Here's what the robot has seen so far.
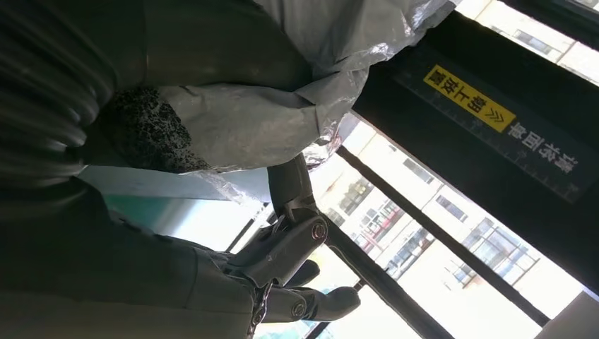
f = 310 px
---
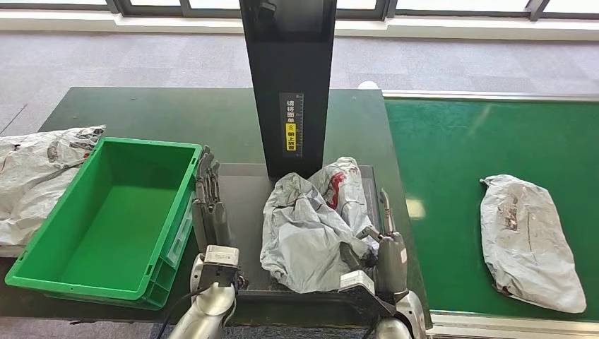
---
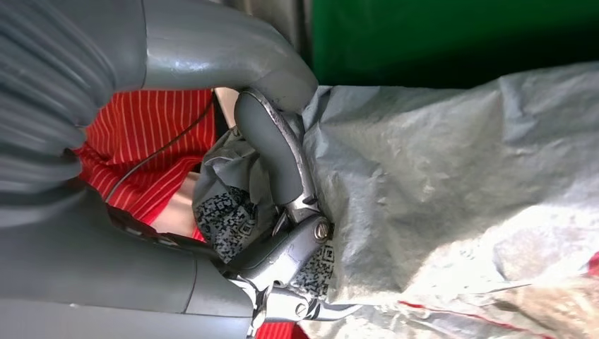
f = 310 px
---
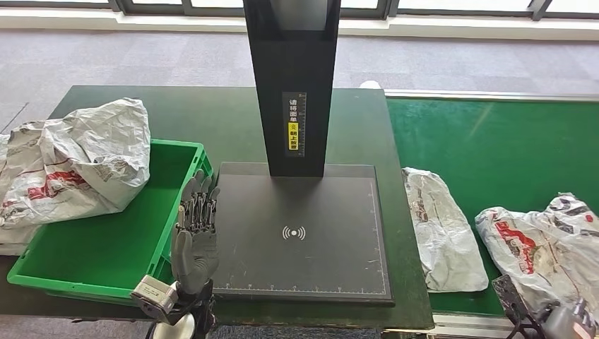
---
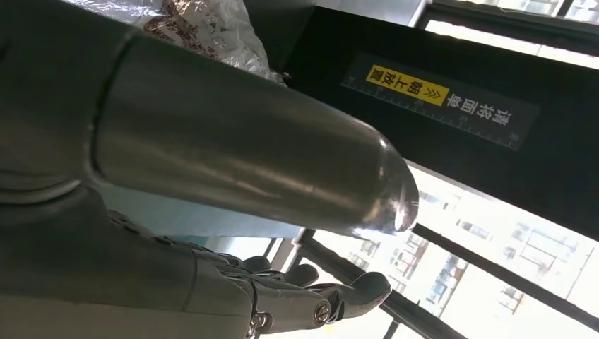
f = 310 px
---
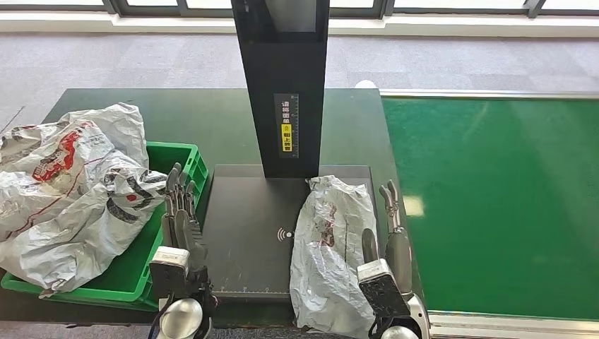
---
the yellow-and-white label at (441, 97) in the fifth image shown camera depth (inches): 13
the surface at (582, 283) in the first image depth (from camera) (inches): 10
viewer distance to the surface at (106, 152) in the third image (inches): 20
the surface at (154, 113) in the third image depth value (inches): 19
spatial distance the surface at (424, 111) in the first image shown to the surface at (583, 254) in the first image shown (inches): 7
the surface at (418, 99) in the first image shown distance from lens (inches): 12
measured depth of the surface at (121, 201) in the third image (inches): 19
